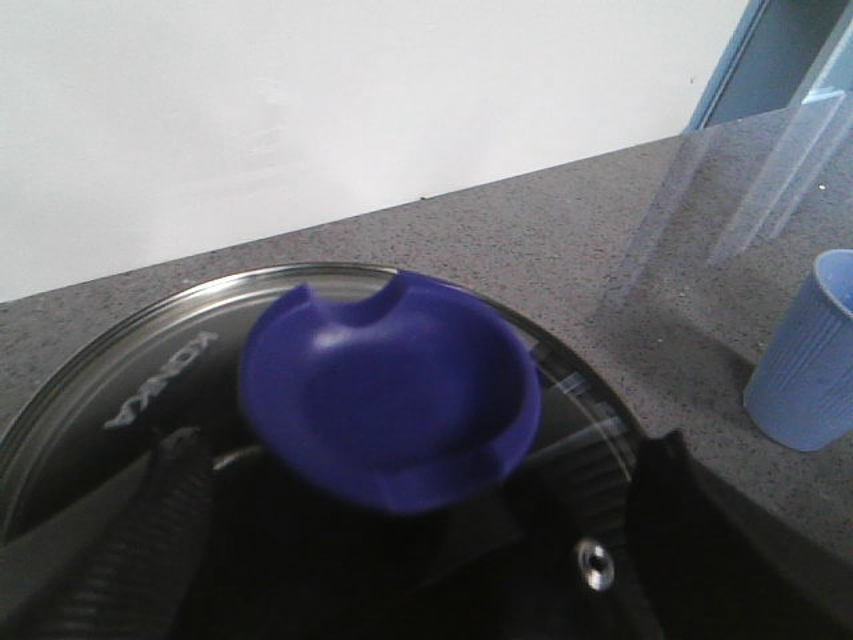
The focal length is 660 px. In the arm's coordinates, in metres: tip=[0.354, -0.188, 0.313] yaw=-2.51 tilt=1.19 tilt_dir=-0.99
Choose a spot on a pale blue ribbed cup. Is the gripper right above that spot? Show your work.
Pale blue ribbed cup: at (797, 396)
Where the gripper would land: (420, 493)
Gap right in the image ≈ 0.240 m
Gap up in the image ≈ 0.177 m
Image right, in the arm's axes = (cos(yaw), sin(yaw)) = (cos(-2.51), sin(-2.51)) = (-0.807, -0.590)
Image up, in the arm's axes = (-sin(yaw), cos(yaw)) = (0.590, -0.807)
Move = gap right × image right + gap up × image up = 0.240 × (-0.807, -0.590) + 0.177 × (0.590, -0.807) = (-0.089, -0.284) m
Target = tip + move = (0.354, -0.188) + (-0.089, -0.284) = (0.265, -0.472) m
Distance to move = √((-0.089)² + (-0.284)²) = 0.298 m
Lined up (within 0.02 m)? 0.298 ≥ 0.02, so no
